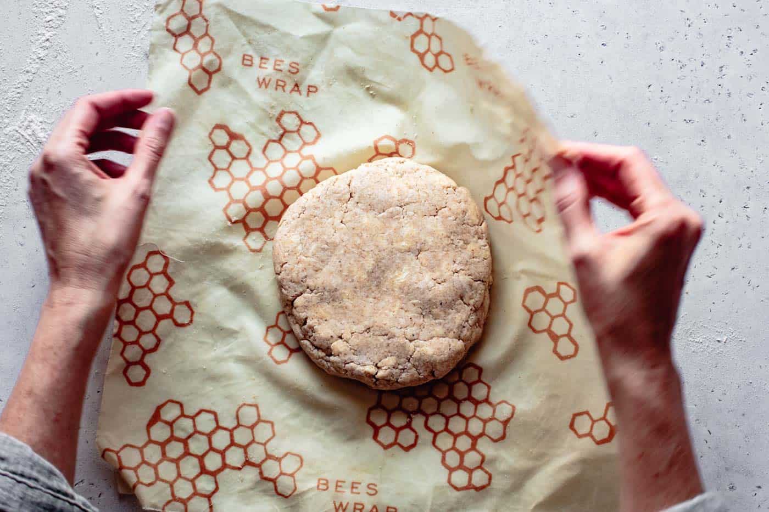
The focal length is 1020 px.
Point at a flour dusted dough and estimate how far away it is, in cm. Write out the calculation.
Location: (386, 274)
Opposite edges: (372, 163), (400, 387)
Span in pixels = √((400 − 372)² + (387 − 163)²) = 226 px
Real span ≈ 15.2 cm
Depth = focal length × real span ÷ span in pixels = 1020 × 15.2 ÷ 226 = 68.6 cm
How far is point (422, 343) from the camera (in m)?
0.676
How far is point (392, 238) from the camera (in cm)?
68.9
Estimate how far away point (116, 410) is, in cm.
68.0
